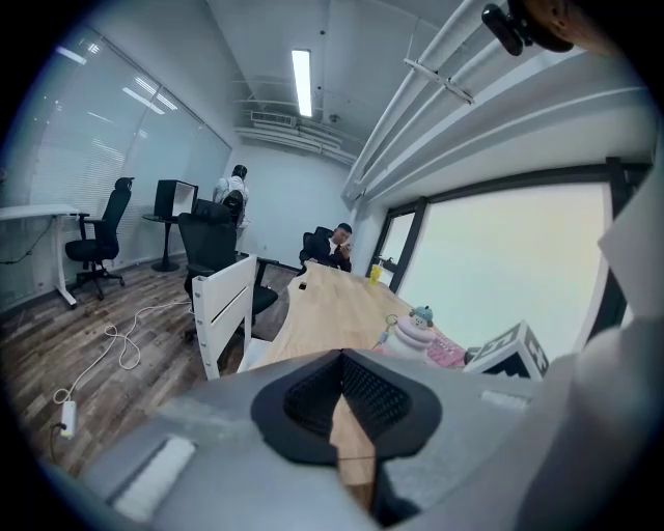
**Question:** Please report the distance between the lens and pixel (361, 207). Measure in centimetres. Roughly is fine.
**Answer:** About 286cm.

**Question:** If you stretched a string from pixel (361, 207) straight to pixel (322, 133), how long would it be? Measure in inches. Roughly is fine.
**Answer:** About 66in.

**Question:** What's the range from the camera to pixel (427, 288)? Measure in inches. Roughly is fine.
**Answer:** About 51in.

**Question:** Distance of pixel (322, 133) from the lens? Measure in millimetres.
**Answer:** About 2452mm.

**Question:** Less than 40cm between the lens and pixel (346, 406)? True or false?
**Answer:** True.

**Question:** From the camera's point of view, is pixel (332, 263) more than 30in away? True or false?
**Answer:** True.

